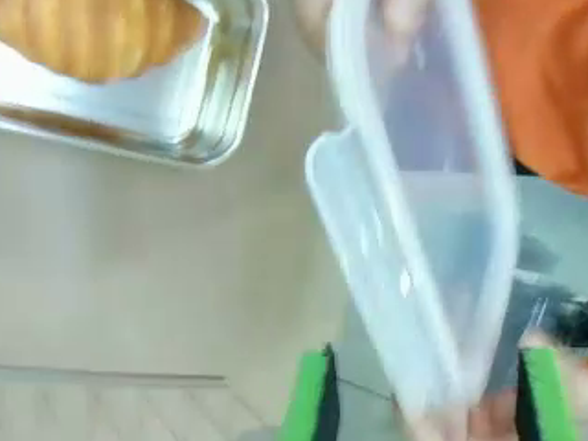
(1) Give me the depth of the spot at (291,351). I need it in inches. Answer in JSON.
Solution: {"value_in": 19.5}
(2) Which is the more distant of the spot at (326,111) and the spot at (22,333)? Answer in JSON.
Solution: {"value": "spot at (326,111)"}
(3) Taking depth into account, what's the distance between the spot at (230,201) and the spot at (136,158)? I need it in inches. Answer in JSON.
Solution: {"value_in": 3.0}
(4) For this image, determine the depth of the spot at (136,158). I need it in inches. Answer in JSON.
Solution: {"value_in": 16.0}
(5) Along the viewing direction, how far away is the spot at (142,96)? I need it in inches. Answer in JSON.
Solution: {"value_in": 16.2}
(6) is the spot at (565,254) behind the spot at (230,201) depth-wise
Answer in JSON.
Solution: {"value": true}
